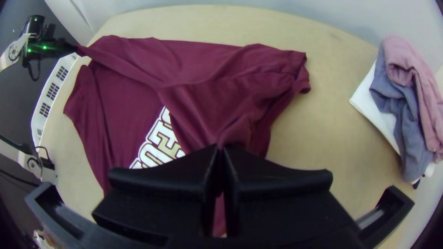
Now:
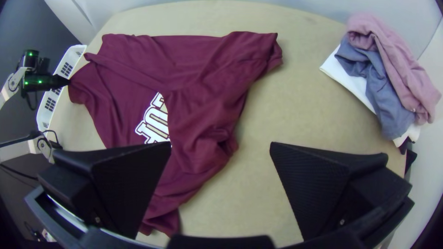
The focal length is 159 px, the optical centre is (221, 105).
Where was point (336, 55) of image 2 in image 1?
[371, 89]
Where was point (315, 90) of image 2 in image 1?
[344, 128]
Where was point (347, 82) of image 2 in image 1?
[378, 120]
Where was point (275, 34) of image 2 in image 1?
[304, 53]
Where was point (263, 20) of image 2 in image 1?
[284, 34]
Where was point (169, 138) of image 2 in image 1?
hidden
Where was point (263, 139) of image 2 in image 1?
hidden
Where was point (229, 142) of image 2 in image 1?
hidden
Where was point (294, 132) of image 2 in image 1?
hidden
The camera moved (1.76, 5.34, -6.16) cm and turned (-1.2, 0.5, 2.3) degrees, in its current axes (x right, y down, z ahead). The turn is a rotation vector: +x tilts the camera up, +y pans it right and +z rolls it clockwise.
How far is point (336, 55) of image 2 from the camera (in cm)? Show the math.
Match in image 1: (371, 89)
Lens distortion: too large to triangulate
Depth by eye ≈ 22.4 cm
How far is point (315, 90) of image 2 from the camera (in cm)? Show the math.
Match in image 1: (344, 128)
Lens distortion: too large to triangulate
Depth by eye ≈ 25.9 cm
